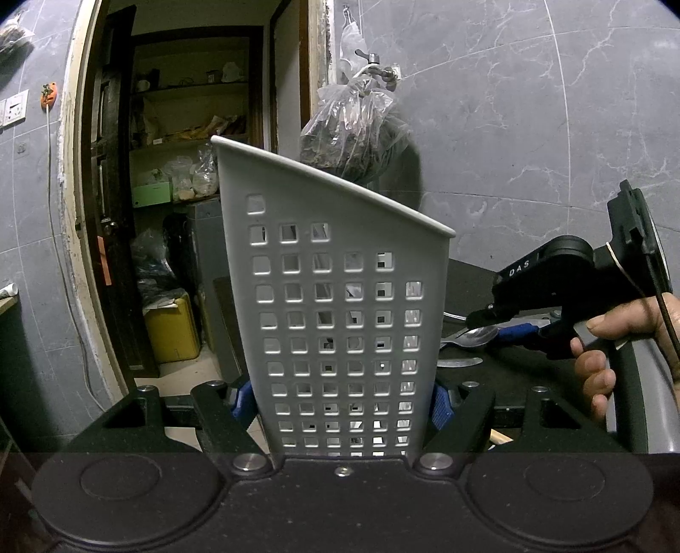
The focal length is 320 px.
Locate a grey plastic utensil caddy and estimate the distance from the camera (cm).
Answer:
(340,306), 9.7 cm

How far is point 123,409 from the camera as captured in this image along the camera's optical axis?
0.251 ft

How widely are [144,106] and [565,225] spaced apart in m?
2.157

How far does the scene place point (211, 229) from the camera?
1.085 meters

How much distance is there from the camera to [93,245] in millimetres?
677

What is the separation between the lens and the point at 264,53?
155.5 centimetres

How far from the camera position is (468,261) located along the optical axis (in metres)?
0.627

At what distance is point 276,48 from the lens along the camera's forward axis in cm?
147.1

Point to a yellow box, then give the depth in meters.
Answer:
(172,332), 1.533 meters

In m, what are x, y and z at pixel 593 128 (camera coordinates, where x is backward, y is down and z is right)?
(-0.314, -0.250, 0.369)

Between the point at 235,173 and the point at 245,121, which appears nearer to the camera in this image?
the point at 235,173

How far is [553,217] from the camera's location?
42.7cm

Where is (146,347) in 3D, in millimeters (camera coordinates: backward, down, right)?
(-1422, 266, -1038)

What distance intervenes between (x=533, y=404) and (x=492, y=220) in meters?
0.542

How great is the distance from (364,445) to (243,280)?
0.254ft

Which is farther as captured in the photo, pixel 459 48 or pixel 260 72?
pixel 260 72

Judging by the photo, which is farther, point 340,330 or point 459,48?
point 459,48

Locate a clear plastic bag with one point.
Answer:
[353, 132]

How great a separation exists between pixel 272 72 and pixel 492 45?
5.423ft

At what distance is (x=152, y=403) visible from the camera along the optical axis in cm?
7.9
